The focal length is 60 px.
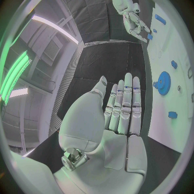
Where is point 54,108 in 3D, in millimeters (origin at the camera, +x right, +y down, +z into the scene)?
(-1218, 238, 1244)

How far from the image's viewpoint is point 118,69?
0.70 meters

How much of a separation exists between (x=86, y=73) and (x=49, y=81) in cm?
141.0

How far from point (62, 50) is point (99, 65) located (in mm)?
1494

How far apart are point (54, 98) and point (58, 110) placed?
469mm

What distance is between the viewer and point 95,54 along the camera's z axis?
92.5cm

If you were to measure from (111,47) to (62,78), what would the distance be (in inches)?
52.47

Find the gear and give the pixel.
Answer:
[163,83]

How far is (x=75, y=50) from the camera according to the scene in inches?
51.66

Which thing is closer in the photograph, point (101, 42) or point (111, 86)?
point (111, 86)

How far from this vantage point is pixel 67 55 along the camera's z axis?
132.5cm

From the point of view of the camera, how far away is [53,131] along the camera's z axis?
43.84 inches

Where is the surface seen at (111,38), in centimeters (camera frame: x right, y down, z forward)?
(26.3, -92.7, 82.7)

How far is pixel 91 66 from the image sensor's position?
0.90 meters

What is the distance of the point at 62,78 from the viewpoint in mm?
1336

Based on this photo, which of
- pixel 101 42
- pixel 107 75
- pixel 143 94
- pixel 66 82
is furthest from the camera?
pixel 66 82

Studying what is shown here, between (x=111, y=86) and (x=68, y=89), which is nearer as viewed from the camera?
(x=111, y=86)

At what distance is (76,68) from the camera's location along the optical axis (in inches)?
42.34
